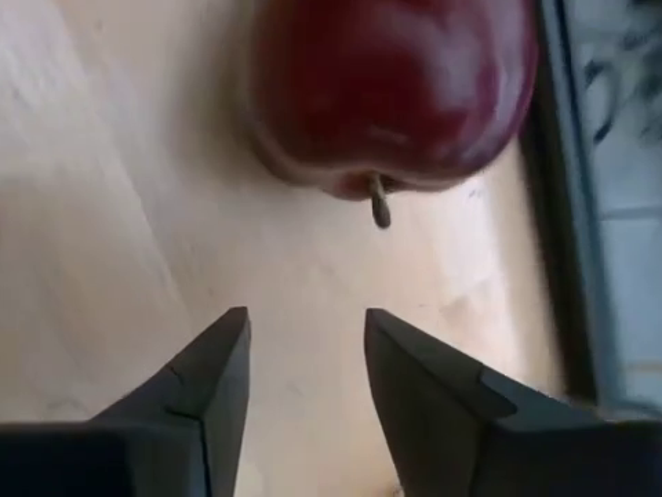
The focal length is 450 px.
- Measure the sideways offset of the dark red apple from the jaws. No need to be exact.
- Right: 15 mm.
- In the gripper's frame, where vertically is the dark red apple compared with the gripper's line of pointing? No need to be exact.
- Up: 56 mm.
